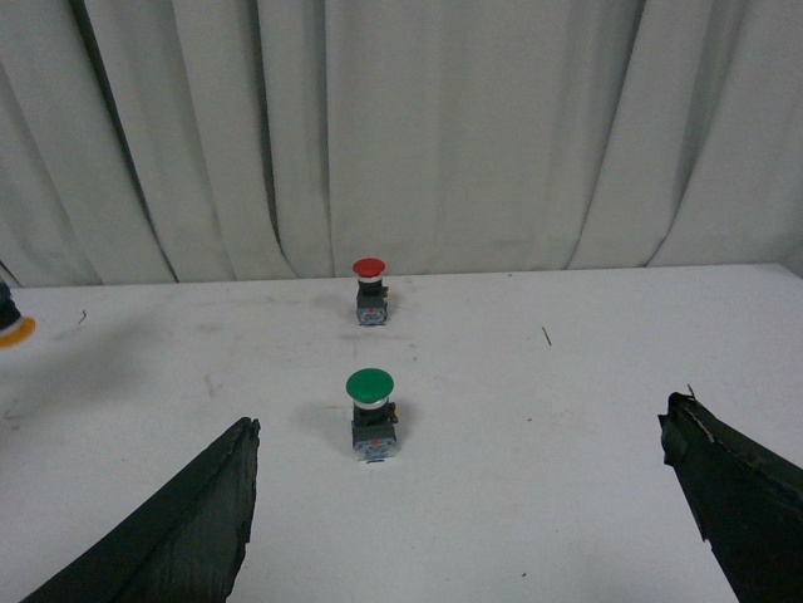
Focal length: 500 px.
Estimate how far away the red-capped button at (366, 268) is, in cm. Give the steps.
Real size ≈ 3.8 cm
Edges: (353, 268), (384, 268)
Size in pixels = 384 - 353 = 31 px
Distance = focal length × real size / size in pixels = 500 × 3.8 / 31 = 61.3 cm
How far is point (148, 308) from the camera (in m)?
0.673
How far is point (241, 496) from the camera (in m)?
0.090
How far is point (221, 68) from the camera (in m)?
0.541
